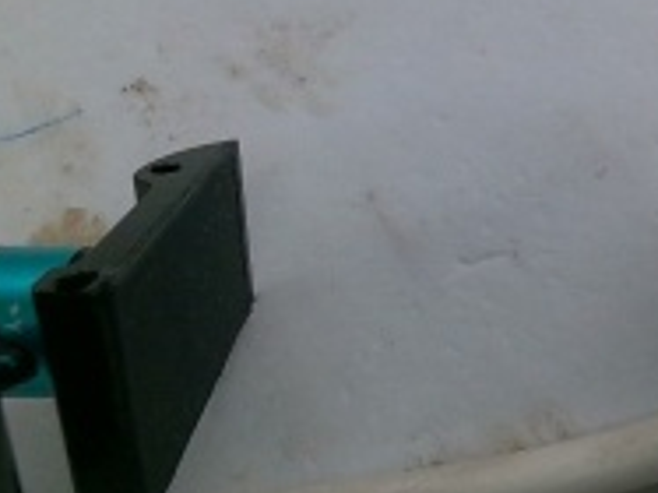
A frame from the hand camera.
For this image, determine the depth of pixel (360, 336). 4.0in, roughly.
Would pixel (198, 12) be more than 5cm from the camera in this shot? Yes
